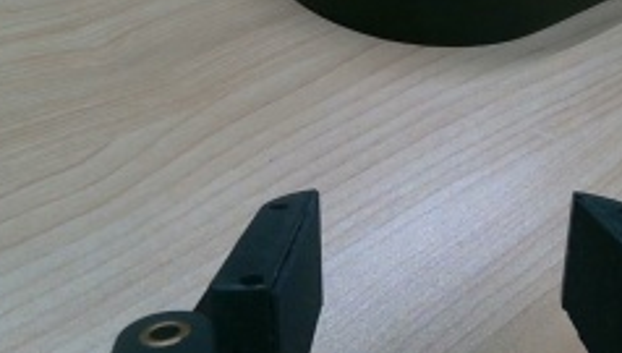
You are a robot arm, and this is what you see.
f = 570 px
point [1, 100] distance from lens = 8.0 inches.
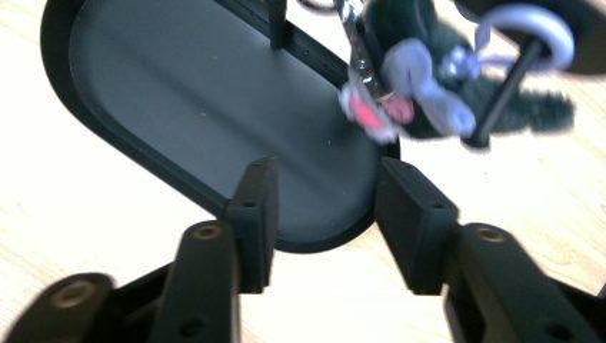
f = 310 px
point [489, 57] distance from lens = 4.2 inches.
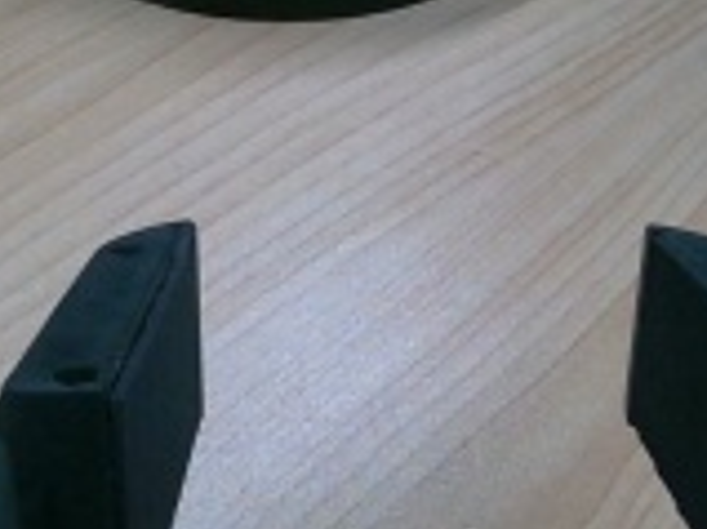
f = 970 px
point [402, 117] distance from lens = 8.2 inches.
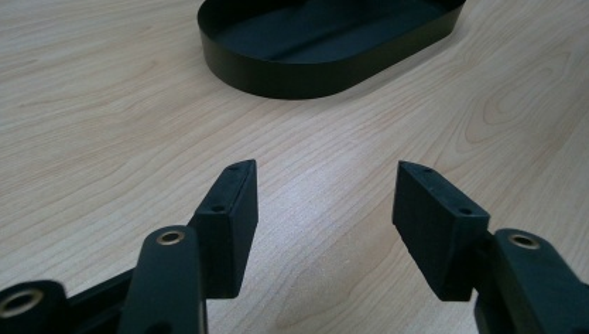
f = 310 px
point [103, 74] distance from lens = 9.5 inches.
